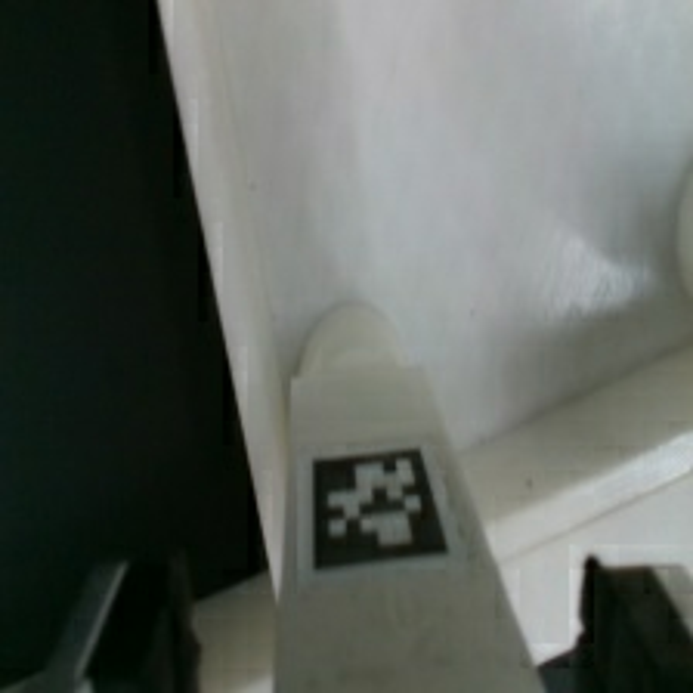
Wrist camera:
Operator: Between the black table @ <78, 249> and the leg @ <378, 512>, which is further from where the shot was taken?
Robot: The black table.
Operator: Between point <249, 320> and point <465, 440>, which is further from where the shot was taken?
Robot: Point <465, 440>.
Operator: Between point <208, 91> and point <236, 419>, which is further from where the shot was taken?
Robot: Point <236, 419>.
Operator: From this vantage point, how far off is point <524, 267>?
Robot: 0.143 m.
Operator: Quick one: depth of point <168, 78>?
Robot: 0.127 m.
